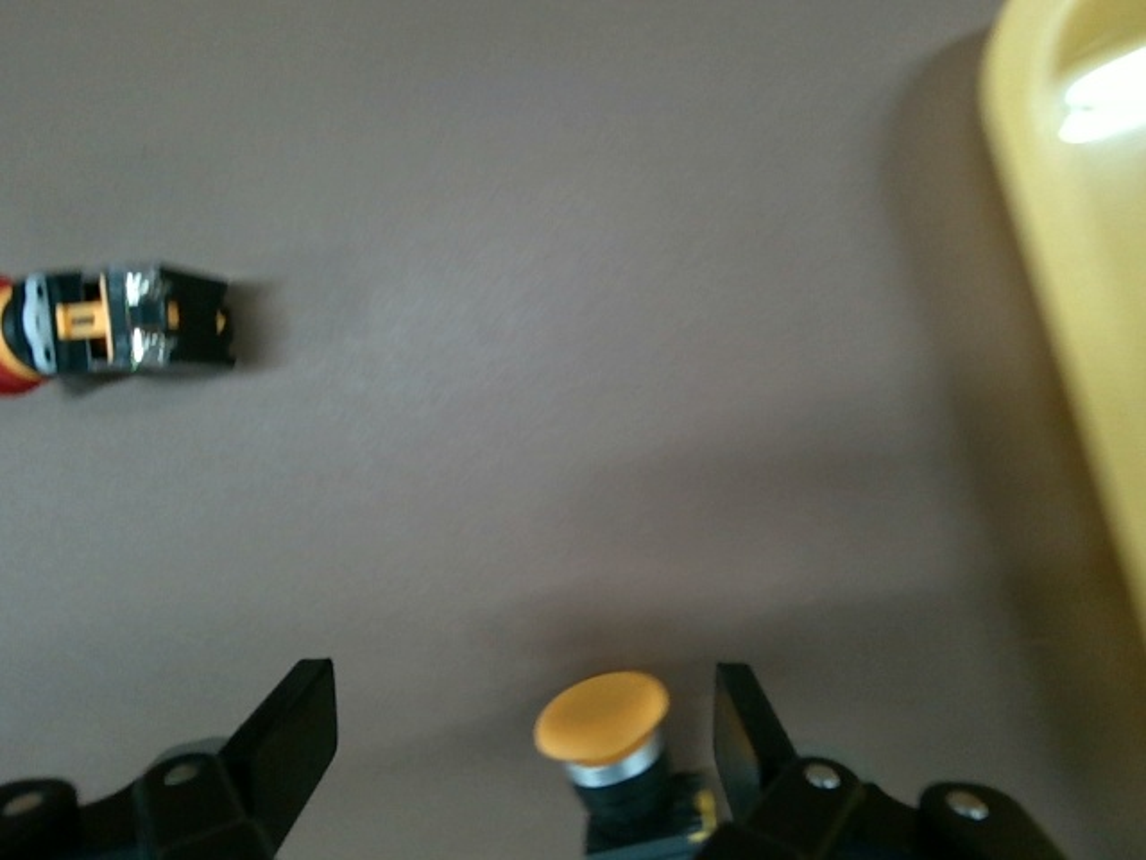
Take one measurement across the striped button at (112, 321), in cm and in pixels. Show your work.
Actual size: about 3.1 cm
Edges: (106, 267), (119, 376)
Size in pixels = sqrt((119 - 106)^2 + (376 - 267)^2) = 110 px
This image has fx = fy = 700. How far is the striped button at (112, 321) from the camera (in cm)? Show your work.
Distance = focal length * actual size / size in pixels = 700 * 3.1 / 110 = 19.7 cm
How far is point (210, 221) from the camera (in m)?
0.227
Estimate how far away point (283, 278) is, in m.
0.225
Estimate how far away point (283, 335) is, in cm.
22.6
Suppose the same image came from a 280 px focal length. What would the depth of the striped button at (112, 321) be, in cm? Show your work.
Distance = focal length * actual size / size in pixels = 280 * 3.1 / 110 = 7.9 cm
